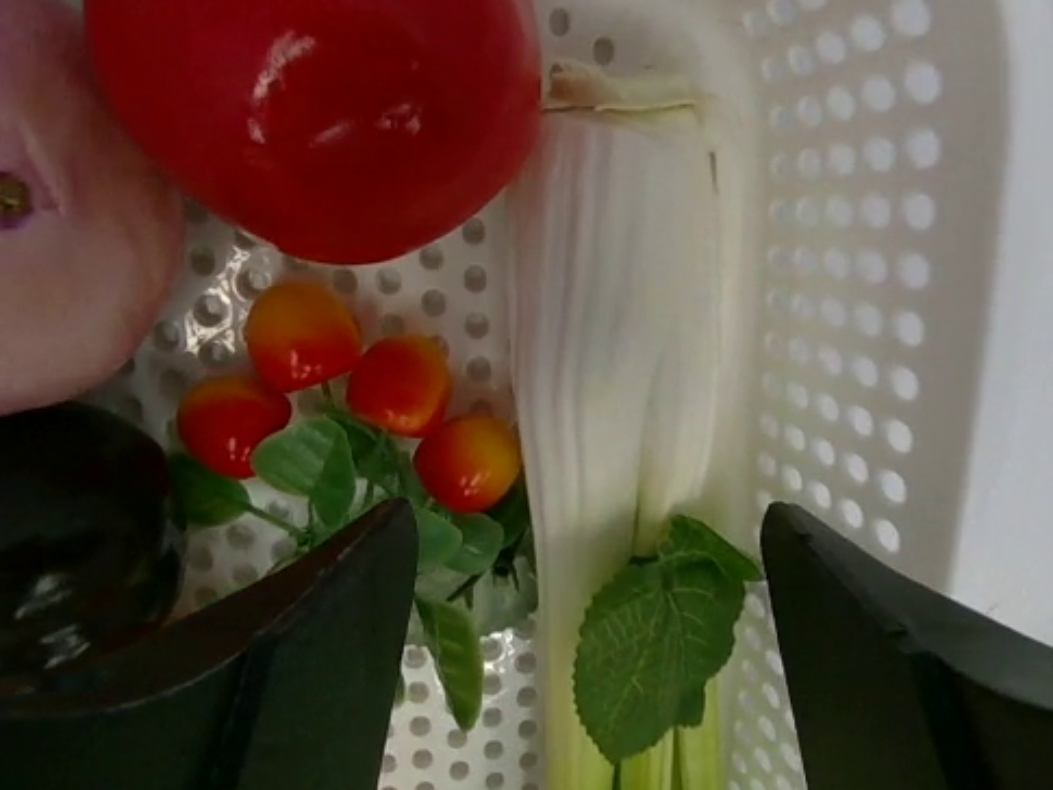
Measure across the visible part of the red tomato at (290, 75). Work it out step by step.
Actual size ≈ 7.1 cm
Edges: (98, 75), (539, 75)
Size in the image = 539 - 98 = 441 px
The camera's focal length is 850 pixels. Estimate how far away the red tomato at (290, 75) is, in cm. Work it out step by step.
Depth = focal length * actual size / size in the image = 850 * 7.1 / 441 = 13.7 cm
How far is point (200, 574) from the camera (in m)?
0.214
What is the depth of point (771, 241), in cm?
21.0
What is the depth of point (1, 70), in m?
0.134
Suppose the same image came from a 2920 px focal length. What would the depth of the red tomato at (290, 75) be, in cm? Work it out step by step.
Depth = focal length * actual size / size in the image = 2920 * 7.1 / 441 = 47.0 cm
